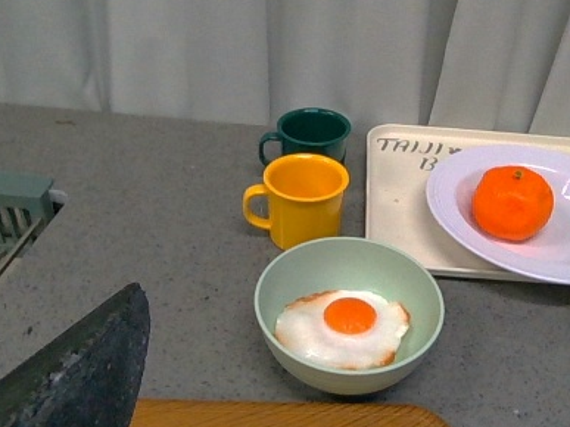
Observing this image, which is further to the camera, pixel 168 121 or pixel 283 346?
pixel 168 121

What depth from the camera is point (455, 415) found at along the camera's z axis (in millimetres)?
403

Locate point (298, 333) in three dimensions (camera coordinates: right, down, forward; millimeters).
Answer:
(10, 87, 430)

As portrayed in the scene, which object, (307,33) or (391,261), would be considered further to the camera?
(307,33)

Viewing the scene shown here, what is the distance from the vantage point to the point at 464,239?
528 millimetres

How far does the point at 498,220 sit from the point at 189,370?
305mm

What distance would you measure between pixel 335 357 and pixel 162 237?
0.761ft

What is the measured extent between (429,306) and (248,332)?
0.470 ft

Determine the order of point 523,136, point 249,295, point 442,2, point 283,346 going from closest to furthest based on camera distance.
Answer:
point 283,346 → point 249,295 → point 442,2 → point 523,136

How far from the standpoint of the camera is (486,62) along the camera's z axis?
26.11 inches

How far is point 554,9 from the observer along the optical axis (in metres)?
0.63

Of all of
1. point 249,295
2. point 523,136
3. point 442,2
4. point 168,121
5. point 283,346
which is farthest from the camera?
point 168,121

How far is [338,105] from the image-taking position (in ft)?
2.42

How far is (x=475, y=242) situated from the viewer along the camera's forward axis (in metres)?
0.53

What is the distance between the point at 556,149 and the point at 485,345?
357mm

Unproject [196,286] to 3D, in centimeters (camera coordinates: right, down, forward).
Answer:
(-7.5, 6.2, 51.4)

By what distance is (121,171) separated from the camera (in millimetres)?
673

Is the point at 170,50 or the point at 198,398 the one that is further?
the point at 170,50

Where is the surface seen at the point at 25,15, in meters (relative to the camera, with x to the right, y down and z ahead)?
(-0.308, -0.236, 0.719)

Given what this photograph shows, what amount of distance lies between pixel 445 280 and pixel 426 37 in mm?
302

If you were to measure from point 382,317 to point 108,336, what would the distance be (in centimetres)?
38.1

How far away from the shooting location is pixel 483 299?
0.50 metres

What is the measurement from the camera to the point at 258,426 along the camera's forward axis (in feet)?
1.26
